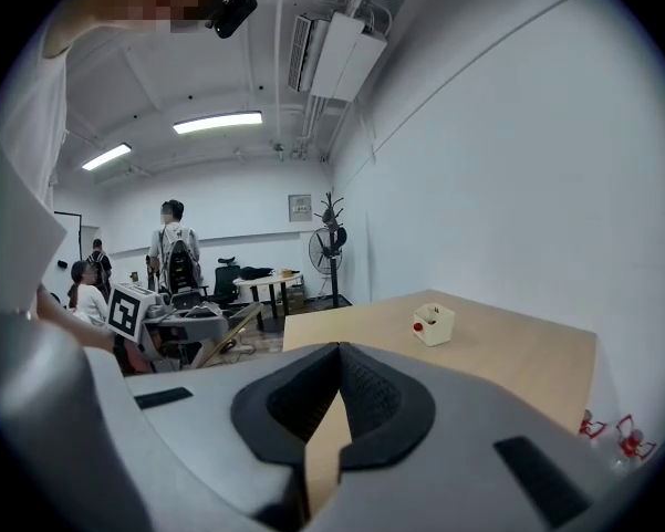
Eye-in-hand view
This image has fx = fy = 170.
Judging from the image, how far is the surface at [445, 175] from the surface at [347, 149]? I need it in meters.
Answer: My estimate is 2.005 m.
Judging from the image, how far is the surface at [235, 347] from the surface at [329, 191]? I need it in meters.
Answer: My estimate is 3.310 m.
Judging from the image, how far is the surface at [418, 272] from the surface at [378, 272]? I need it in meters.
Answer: My estimate is 0.669 m.
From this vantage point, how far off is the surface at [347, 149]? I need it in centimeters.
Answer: About 233.3 cm from the camera.
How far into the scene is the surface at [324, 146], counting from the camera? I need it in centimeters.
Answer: About 291.0 cm.
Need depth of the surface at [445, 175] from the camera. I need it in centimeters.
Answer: It's roughly 86.7 cm from the lens.
